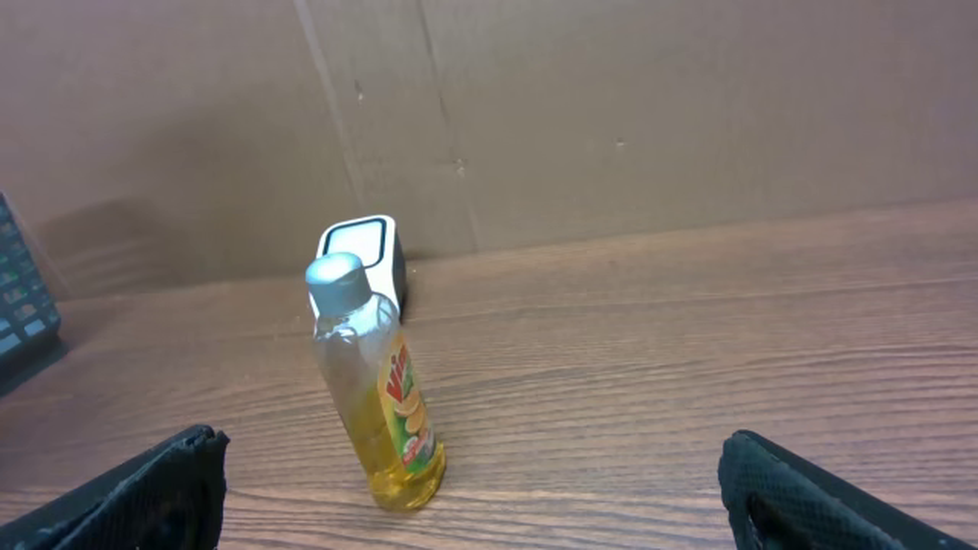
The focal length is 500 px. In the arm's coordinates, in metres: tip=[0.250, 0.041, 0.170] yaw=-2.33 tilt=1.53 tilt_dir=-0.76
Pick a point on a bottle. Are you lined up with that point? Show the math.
Bottle: at (361, 349)
Going straight down, the gripper lands: below the image
Error right in the image: about -0.080 m
Error up in the image: about 0.146 m
Image right, in the arm's axes = (cos(yaw), sin(yaw)) = (cos(-2.33), sin(-2.33)) = (-0.688, -0.725)
Image up, in the arm's axes = (-sin(yaw), cos(yaw)) = (0.725, -0.688)
Move = error right * image right + error up * image up = -0.080 * (-0.688, -0.725) + 0.146 * (0.725, -0.688) = (0.161, -0.042) m
Target = tip + move = (0.250, 0.041) + (0.161, -0.042) = (0.411, -0.001) m
Length of the move = sqrt(0.161^2 + (-0.042)^2) = 0.166 m
Lined up (within 0.02 m)? 0.166 >= 0.02, so no
